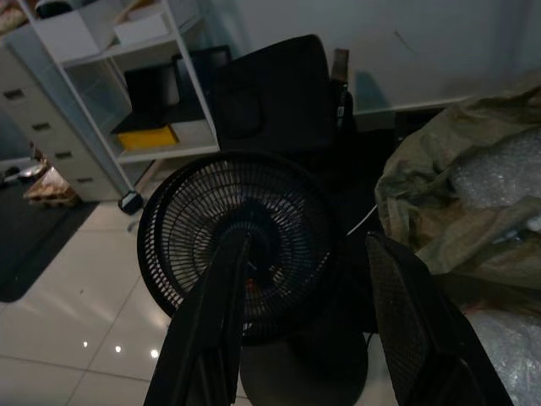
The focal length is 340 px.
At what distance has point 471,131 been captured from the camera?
0.643m

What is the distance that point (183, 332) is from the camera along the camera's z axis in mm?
69

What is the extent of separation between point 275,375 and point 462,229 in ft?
1.933

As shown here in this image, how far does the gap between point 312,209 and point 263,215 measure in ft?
0.262

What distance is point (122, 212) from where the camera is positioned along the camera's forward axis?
1611mm

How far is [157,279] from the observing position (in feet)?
1.781

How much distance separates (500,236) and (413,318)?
1.710ft

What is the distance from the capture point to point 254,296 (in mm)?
582

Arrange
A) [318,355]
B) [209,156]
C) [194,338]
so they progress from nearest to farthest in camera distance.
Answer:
1. [194,338]
2. [209,156]
3. [318,355]

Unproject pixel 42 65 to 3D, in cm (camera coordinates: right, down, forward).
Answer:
(-84.3, -49.5, 127.4)

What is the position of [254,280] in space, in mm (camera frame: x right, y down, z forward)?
(-27, 135, 581)

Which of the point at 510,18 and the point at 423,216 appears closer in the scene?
the point at 423,216

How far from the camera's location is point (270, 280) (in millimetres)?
581

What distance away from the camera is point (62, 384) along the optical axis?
101.5cm

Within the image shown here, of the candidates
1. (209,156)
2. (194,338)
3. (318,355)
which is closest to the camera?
(194,338)

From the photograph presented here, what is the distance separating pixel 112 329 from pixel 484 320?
3.447 feet

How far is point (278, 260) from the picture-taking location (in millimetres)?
576

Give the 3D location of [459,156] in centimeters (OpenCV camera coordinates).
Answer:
(34.0, -7.8, 62.3)

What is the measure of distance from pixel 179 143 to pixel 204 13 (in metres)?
0.502

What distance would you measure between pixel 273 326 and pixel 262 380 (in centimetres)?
38.1

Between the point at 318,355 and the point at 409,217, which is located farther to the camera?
the point at 318,355

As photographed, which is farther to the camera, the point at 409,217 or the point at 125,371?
the point at 125,371

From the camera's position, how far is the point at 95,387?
0.983m
